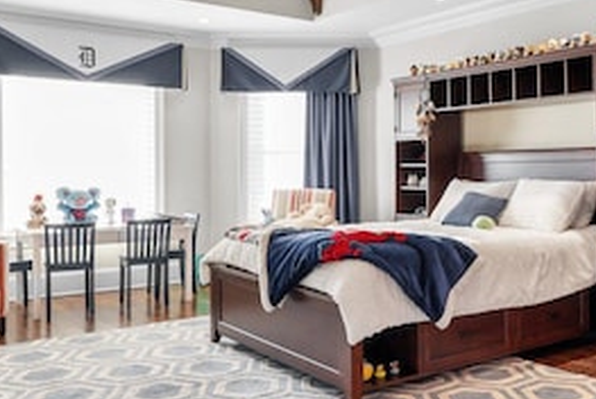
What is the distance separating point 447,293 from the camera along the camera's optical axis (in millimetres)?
3490

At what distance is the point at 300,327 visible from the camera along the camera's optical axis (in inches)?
148

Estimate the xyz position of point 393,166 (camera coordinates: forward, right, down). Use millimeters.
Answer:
(6222, 883, -297)

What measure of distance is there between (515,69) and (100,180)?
419cm

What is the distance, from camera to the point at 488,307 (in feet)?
12.3

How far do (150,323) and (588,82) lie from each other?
3588 mm

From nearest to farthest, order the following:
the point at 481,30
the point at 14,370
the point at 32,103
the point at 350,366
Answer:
the point at 350,366
the point at 14,370
the point at 481,30
the point at 32,103

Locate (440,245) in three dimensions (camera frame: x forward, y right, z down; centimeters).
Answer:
(357, 76, 24)

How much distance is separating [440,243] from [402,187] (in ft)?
8.73

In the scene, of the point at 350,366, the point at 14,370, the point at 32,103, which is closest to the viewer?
the point at 350,366

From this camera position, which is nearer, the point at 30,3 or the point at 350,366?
the point at 350,366

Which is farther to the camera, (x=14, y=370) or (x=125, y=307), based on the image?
(x=125, y=307)

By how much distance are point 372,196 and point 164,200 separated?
83.4 inches

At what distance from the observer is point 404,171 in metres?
6.24

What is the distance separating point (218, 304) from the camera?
469cm

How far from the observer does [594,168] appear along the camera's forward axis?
4635 millimetres

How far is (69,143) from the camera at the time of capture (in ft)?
23.0

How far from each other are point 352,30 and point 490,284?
11.9 feet

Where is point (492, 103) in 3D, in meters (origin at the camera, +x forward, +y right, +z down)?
(4.96, 1.45, -0.71)

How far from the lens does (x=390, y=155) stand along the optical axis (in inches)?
249

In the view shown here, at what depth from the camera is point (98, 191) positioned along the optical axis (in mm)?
6848

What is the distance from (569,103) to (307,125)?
3169 mm

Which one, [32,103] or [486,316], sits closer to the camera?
[486,316]
